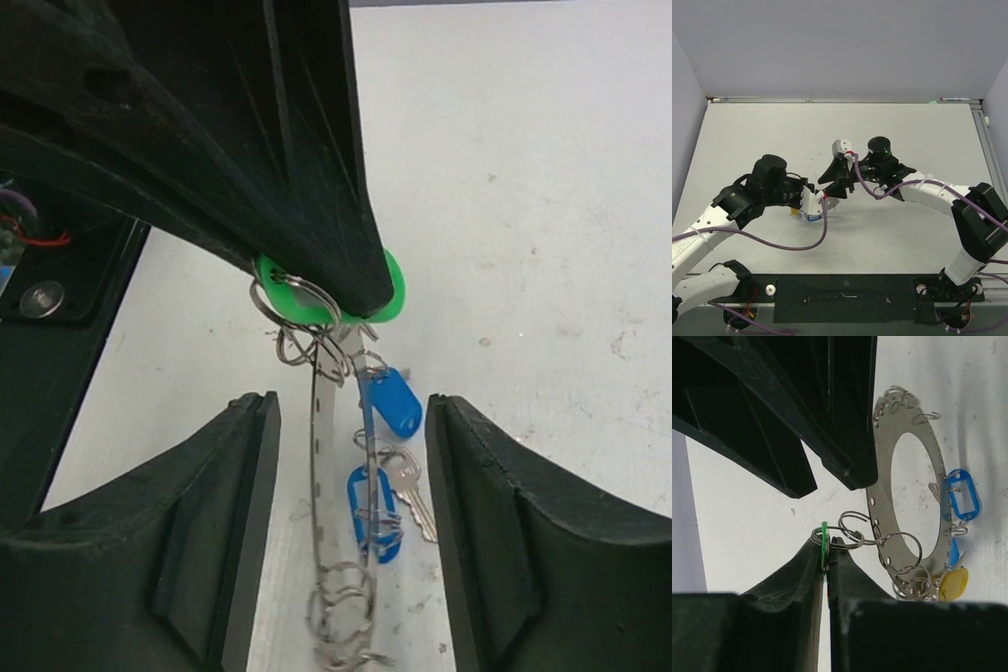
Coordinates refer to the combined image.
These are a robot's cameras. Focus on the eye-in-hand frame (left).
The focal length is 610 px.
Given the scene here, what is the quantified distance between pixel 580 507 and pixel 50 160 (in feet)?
0.362

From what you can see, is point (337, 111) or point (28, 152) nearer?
point (28, 152)

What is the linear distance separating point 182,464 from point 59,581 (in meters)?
0.051

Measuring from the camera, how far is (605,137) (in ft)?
1.421

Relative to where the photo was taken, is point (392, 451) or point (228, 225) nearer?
point (228, 225)

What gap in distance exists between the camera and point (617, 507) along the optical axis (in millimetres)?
79

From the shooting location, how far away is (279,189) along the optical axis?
129 millimetres

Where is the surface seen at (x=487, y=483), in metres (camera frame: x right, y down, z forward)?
(0.022, 0.022, 0.088)

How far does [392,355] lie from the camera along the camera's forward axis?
361mm

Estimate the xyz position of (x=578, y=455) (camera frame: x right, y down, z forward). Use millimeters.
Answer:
(128, 63, 313)

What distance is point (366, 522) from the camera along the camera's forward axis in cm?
30.4

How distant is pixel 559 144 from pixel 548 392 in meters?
0.206

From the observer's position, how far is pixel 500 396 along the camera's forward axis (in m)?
0.337

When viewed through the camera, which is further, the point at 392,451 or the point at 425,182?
the point at 425,182

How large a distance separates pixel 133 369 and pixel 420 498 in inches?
7.60

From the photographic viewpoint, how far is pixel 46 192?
0.412 meters

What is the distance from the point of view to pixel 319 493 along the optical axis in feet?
1.049

